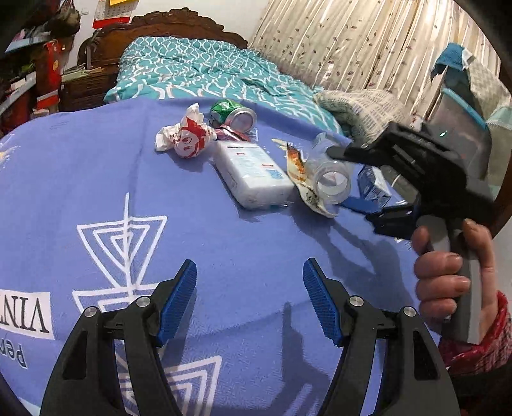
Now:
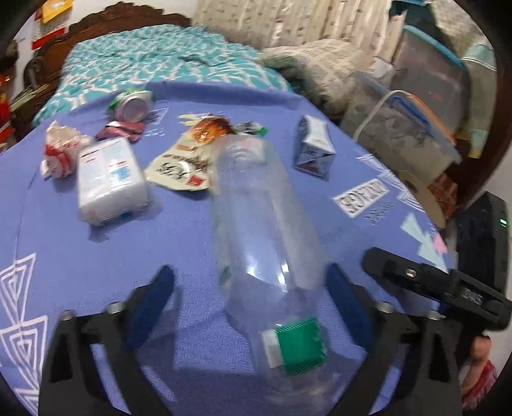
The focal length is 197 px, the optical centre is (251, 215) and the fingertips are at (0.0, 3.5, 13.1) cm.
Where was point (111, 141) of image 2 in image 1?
[248, 144]
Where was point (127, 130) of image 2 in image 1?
[240, 137]
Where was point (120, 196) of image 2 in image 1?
[278, 191]
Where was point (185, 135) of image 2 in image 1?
[287, 159]
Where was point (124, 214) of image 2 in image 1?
[272, 206]
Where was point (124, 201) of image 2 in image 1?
[279, 195]
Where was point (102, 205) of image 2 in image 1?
[263, 193]
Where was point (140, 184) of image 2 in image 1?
[291, 187]
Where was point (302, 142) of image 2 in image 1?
[372, 184]
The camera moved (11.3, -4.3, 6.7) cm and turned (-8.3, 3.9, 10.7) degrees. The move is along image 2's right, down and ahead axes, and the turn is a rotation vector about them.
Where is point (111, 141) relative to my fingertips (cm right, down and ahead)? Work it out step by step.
Match in image 1: (248, 144)
Lens distortion: too large to triangulate
Depth by eye ≈ 16.1 cm
Right of the camera ≈ -15.1 cm
Down from the camera ≈ -7.9 cm
From the fingertips = (right, down, depth) − fingertips = (-15.1, -7.9, 16.1) − (0.0, 3.5, 13.1) = (-15.1, -11.4, 3.0) cm
Is that point where the fingertips would close? no
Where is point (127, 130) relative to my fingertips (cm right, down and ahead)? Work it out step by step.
Match in image 1: (240, 137)
Lens distortion: too large to triangulate
Depth by eye ≈ 22.7 cm
Right of the camera ≈ -18.2 cm
Down from the camera ≈ -12.6 cm
From the fingertips = (right, down, depth) − fingertips = (-18.2, -12.6, 22.7) − (0.0, 3.5, 13.1) = (-18.2, -16.1, 9.6) cm
Is that point where the fingertips would close? no
